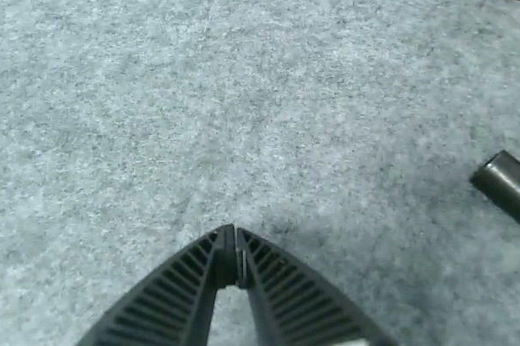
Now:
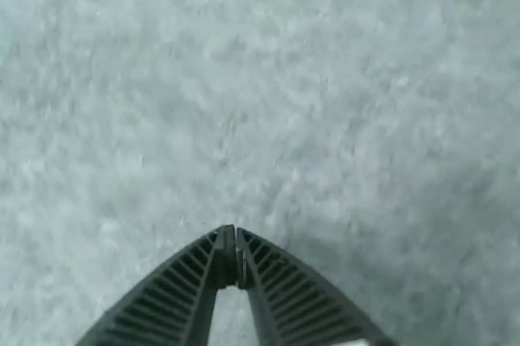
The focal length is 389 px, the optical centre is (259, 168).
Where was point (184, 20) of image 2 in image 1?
[74, 47]
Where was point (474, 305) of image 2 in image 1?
[392, 282]
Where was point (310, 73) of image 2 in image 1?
[207, 81]
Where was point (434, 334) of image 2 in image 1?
hidden
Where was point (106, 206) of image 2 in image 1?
[8, 253]
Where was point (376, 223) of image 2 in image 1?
[289, 219]
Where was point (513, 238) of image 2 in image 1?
[421, 209]
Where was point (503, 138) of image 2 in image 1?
[400, 114]
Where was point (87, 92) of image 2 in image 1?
out of view
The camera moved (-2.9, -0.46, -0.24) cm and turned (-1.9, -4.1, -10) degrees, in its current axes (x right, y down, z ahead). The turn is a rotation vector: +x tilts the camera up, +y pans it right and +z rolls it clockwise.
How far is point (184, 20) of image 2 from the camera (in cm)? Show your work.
Match in image 1: (74, 47)
Lens distortion: small
With the camera's turn undone = (74, 47) rotated by (1.9, 4.1, 10) degrees = (129, 9)
Parallax in x = 129 - 184 = -55 px
Pixels from centre = 129 - 259 = -130 px
Depth = (focal length * move right - pixels from centre * move ahead) / parallax = (389 * (-2.9) - (-130) * (-0.24)) / (-55) = (-1128.1 - 31.2) / (-55) = -1159.3 / (-55) = 21.1 cm
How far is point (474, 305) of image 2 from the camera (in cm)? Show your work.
Match in image 1: (392, 282)
Lens distortion: small
With the camera's turn undone = (392, 282) rotated by (1.9, 4.1, 10) degrees = (401, 295)
Parallax in x = 401 - 474 = -73 px
Pixels from centre = 401 - 259 = 142 px
Depth = (focal length * move right - pixels from centre * move ahead) / parallax = (389 * (-2.9) - 142 * (-0.24)) / (-73) = (-1128.1 - (-34.08)) / (-73) = -1094.02 / (-73) = 15.0 cm
